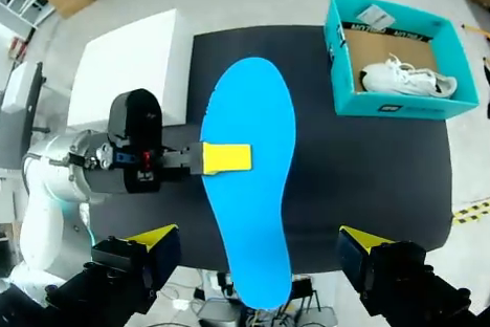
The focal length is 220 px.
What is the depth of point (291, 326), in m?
0.928
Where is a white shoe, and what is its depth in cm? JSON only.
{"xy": [392, 77], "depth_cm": 47.2}
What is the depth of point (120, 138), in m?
0.176
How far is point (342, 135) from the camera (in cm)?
54.3
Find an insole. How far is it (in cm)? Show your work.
Position in the image: (250, 108)
Endpoints: (203, 183), (284, 183)
Apparent size = 284 - 203 = 81 px
True size: about 7.4 cm
Distance = focal length * true size / apparent size = 220 * 7.4 / 81 = 20.1 cm
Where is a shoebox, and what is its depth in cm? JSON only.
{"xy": [364, 29], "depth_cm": 55.2}
